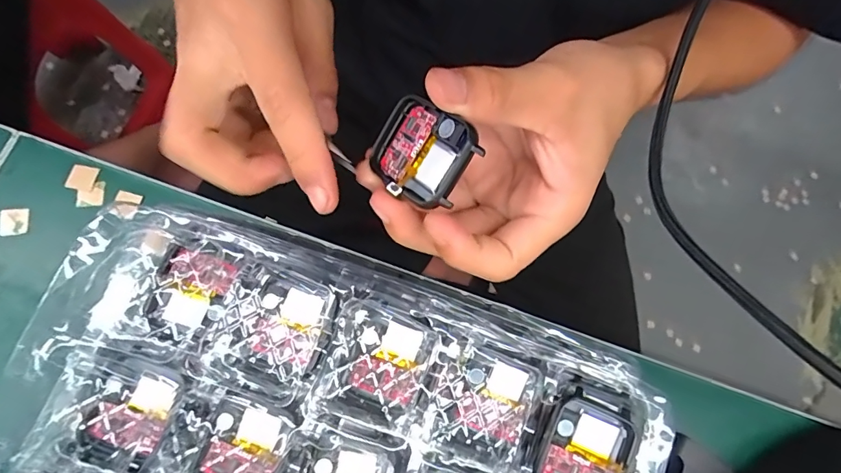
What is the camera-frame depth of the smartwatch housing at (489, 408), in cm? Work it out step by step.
Edges: (491, 345), (491, 469)
True size parallel to the image plane ≈ 5.5 cm
Apparent size = 469 − 345 = 124 px
Focal length ≈ 450 px
Distance from the camera = focal length × true size ÷ apparent size = 450 × 5.5 ÷ 124 = 20.0 cm
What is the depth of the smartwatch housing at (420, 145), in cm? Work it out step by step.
Edges: (396, 105), (484, 156)
True size parallel to the image plane ≈ 4.1 cm
Apparent size = √((484 − 396)² + (156 − 105)²) = 102 px
Distance from the camera = focal length × true size ÷ apparent size = 450 × 4.1 ÷ 102 = 18.1 cm
